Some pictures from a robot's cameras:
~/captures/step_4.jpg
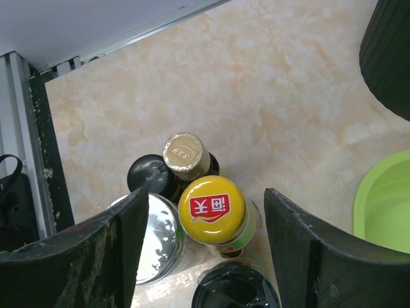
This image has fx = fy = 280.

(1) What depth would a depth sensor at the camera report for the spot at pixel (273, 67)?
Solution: 365 millimeters.
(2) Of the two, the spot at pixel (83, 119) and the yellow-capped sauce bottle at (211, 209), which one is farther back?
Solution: The spot at pixel (83, 119).
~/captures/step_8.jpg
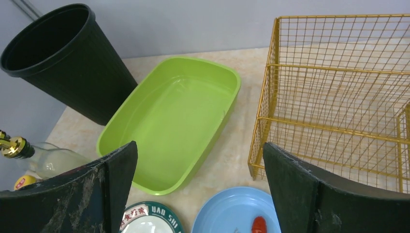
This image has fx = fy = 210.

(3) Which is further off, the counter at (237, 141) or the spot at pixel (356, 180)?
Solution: The counter at (237, 141).
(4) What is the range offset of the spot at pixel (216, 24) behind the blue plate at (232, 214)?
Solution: 198 millimeters.
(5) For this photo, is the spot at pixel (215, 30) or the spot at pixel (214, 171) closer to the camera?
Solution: The spot at pixel (214, 171).
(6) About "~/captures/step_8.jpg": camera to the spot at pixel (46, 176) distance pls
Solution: 372 millimeters.
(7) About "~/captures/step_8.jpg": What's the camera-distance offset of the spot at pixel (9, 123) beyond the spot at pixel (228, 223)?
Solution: 250 millimeters.
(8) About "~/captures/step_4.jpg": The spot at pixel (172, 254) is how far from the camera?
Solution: 168 millimeters.
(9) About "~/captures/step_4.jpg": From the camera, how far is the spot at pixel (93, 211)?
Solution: 345 millimeters.
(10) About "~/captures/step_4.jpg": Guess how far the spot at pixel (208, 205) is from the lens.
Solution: 132 millimeters.
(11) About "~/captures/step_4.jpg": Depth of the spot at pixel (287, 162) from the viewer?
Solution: 323 millimeters.
